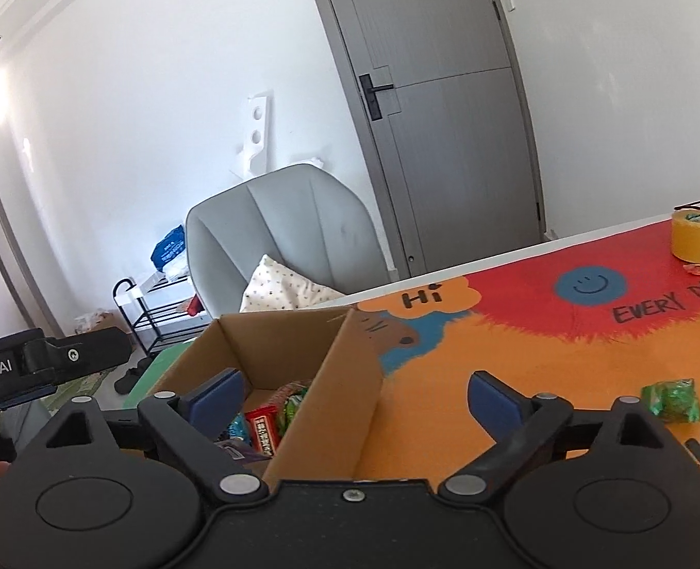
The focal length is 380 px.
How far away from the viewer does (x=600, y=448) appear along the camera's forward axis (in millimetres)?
60

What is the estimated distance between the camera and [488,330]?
391mm

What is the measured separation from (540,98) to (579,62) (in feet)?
1.456

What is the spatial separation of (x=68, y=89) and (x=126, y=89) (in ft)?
1.562

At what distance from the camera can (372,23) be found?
149.5 centimetres

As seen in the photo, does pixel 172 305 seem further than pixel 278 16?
Yes

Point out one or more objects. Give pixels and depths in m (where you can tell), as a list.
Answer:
- box (260,342): 0.364 m
- yellow tape roll (695,234)
- green snack packet (672,401): 0.194 m

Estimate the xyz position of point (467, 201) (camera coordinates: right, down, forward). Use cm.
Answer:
(59.5, -42.3, 186.8)

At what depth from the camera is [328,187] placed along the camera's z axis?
93.7cm

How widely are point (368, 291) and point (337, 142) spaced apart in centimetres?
139.8

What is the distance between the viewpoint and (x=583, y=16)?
83.7 centimetres

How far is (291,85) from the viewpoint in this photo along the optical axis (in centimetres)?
164.6

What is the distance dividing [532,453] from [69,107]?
2592mm

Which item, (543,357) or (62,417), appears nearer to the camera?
(62,417)

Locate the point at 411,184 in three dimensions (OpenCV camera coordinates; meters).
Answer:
(0.300, -0.491, 1.841)

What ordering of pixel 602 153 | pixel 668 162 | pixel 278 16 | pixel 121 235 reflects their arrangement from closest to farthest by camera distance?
pixel 668 162, pixel 602 153, pixel 278 16, pixel 121 235

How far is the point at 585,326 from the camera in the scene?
1.116 ft

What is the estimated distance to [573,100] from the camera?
3.786 feet
